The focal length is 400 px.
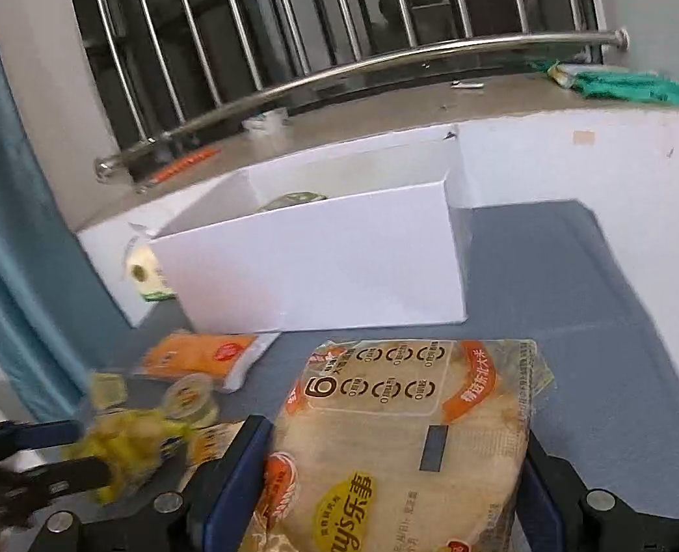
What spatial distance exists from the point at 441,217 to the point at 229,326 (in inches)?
9.45

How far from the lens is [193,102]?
985mm

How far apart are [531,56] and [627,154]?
1.805 feet

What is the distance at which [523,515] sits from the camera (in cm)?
7.8

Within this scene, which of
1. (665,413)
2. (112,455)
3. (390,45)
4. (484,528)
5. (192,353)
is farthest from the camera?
(390,45)

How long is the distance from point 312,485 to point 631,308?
0.299 metres

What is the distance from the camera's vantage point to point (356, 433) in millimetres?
97

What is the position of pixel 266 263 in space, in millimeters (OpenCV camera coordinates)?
(-62, -11, 335)

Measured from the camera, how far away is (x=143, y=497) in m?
0.243

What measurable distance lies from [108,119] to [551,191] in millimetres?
1018

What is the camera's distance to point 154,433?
24.4cm

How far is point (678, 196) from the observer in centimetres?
40.3

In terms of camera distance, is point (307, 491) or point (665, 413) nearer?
point (307, 491)

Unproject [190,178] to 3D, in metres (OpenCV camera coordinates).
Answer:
(-0.261, -0.174, 0.656)

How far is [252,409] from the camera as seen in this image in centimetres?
29.9

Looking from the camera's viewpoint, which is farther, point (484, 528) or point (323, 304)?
point (323, 304)

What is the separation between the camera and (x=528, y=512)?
0.249 feet

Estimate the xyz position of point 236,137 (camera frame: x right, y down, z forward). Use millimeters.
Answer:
(-272, -363, 977)

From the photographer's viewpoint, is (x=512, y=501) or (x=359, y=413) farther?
(x=359, y=413)

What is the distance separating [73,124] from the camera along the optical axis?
0.749 meters

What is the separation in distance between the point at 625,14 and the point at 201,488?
101.3 cm

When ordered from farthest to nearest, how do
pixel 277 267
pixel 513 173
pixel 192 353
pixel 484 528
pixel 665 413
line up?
1. pixel 513 173
2. pixel 192 353
3. pixel 277 267
4. pixel 665 413
5. pixel 484 528

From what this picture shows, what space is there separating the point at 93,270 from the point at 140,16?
2.457ft
